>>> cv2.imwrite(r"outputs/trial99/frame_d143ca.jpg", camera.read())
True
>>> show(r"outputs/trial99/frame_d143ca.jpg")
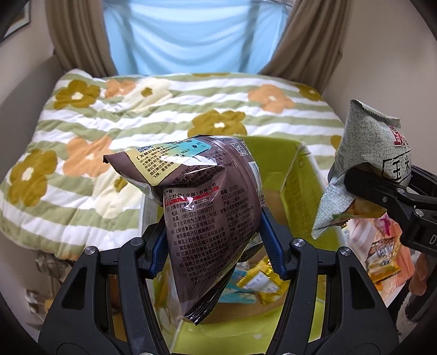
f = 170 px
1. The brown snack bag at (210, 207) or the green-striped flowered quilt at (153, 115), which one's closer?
The brown snack bag.
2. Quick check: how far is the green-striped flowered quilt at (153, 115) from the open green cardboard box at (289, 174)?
About 66.5 centimetres.
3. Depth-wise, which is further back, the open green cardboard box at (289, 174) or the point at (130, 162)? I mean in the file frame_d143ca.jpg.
The open green cardboard box at (289, 174).
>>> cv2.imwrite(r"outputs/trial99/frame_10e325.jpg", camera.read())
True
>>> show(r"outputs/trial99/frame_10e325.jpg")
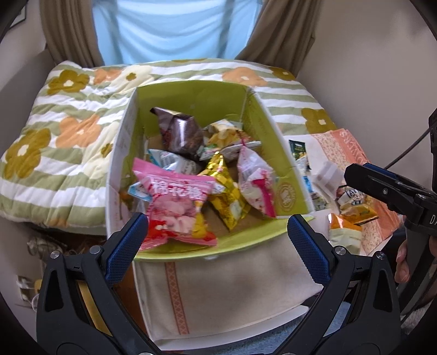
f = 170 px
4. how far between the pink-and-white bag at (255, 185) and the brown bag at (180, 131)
About 14.9 centimetres.
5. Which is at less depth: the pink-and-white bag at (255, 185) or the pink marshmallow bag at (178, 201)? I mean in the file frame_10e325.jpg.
The pink marshmallow bag.
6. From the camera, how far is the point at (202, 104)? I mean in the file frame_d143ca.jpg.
About 80.3 centimetres.
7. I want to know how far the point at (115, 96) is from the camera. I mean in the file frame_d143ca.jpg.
About 75.6 centimetres.
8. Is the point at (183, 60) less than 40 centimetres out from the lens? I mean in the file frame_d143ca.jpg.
No.
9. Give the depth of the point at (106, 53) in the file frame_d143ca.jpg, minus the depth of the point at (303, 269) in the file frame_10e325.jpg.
54.1 centimetres.
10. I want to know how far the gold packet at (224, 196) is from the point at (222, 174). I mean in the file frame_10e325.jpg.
About 3.5 centimetres.
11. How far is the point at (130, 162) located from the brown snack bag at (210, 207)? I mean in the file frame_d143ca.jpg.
About 4.8 centimetres.
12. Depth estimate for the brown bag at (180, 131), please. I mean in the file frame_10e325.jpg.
About 26.6 centimetres.
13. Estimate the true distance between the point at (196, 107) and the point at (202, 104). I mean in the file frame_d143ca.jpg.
About 3.9 centimetres.
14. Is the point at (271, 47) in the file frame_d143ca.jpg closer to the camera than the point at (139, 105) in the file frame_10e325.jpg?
No.
